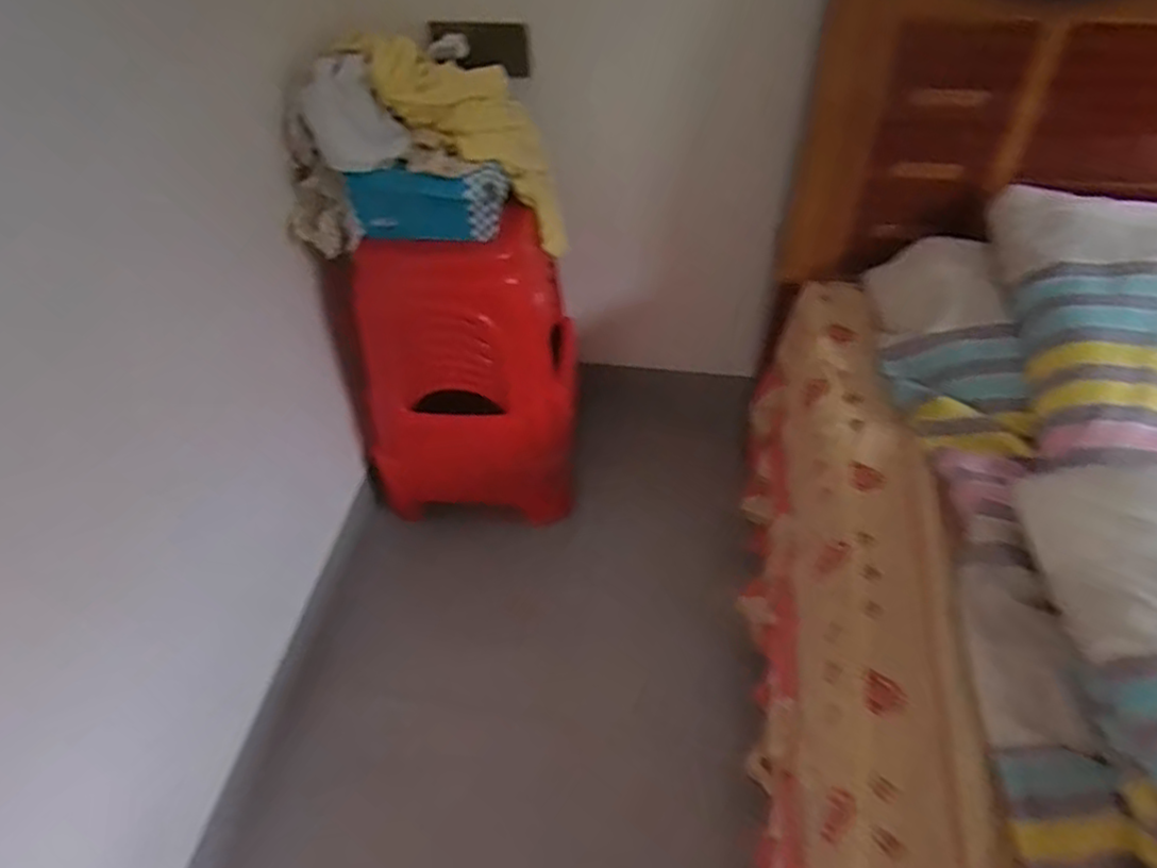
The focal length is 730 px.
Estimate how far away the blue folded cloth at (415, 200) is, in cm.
111.2
